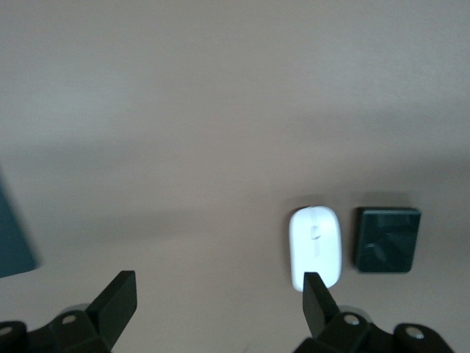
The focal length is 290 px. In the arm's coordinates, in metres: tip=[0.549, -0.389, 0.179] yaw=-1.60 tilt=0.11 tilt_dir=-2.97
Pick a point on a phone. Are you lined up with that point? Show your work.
Phone: at (387, 240)
Going straight down, the gripper lands at: (225, 201)
Error right in the image ≈ 0.198 m
Error up in the image ≈ -0.052 m
Image right, in the arm's axes = (cos(yaw), sin(yaw)) = (cos(-1.60), sin(-1.60)) = (-0.029, -1.000)
Image up, in the arm's axes = (-sin(yaw), cos(yaw)) = (1.000, -0.029)
Move = error right × image right + error up × image up = 0.198 × (-0.029, -1.000) + (-0.052) × (1.000, -0.029) = (-0.058, -0.196) m
New position = tip + move = (0.549, -0.389) + (-0.058, -0.196) = (0.491, -0.585) m
Distance to move = √((-0.058)² + (-0.196)²) = 0.204 m
Lined up (within 0.02 m)? 0.204 ≥ 0.02, so no
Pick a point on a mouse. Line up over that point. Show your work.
Mouse: at (315, 246)
Going straight down, the gripper lands at: (225, 201)
Error right in the image ≈ 0.105 m
Error up in the image ≈ -0.052 m
Image right, in the arm's axes = (cos(yaw), sin(yaw)) = (cos(-1.60), sin(-1.60)) = (-0.029, -1.000)
Image up, in the arm's axes = (-sin(yaw), cos(yaw)) = (1.000, -0.029)
Move = error right × image right + error up × image up = 0.105 × (-0.029, -1.000) + (-0.052) × (1.000, -0.029) = (-0.055, -0.103) m
New position = tip + move = (0.549, -0.389) + (-0.055, -0.103) = (0.494, -0.492) m
Distance to move = √((-0.055)² + (-0.103)²) = 0.117 m
Lined up to begin with (within 0.02 m)? 0.117 ≥ 0.02, so no
